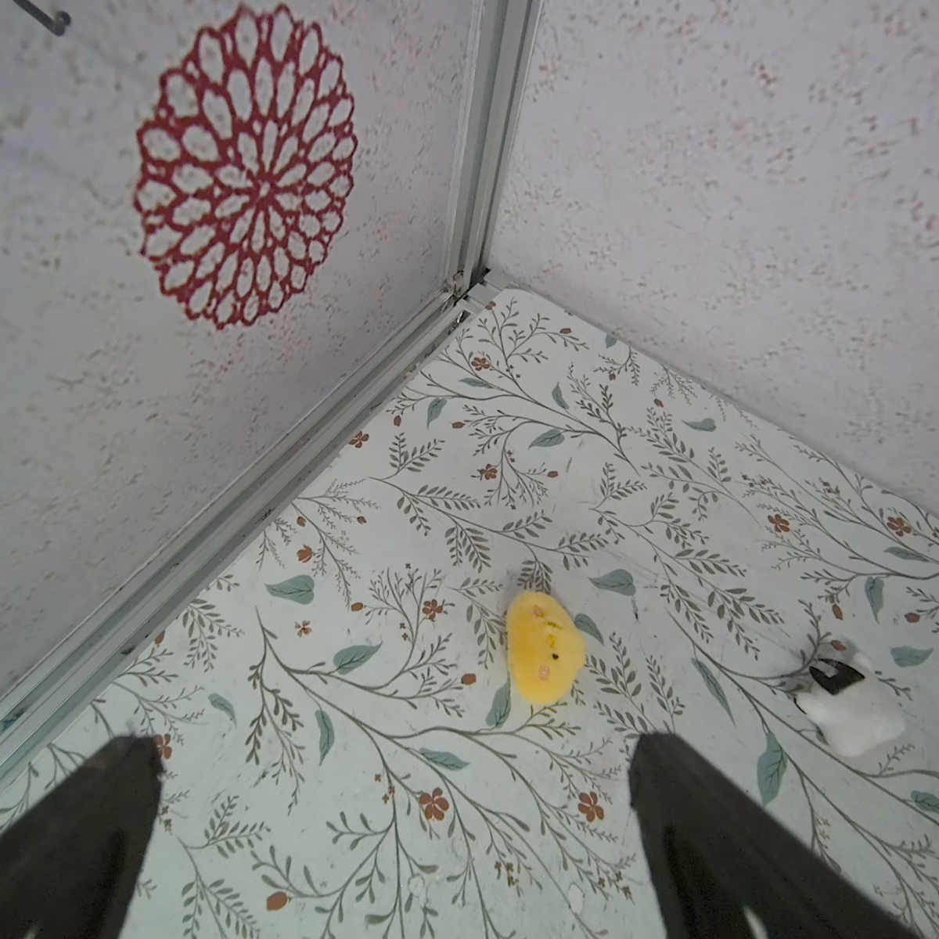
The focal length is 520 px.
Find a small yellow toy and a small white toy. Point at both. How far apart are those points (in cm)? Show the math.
Small yellow toy: pixel (546, 643), depth ~ 31.8 cm
Small white toy: pixel (854, 709), depth ~ 30.8 cm
Difference in the image plane ~ 18.2 cm
Depth difference = 31.8 - 30.8 = 1.0 cm
Straight-line distance = sqrt(difference in the image plane**2 + depth difference**2) = sqrt(18.2**2 + 1.0**2) = 18.2 cm
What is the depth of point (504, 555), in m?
0.376
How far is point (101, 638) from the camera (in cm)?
37.5
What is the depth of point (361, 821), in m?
0.291
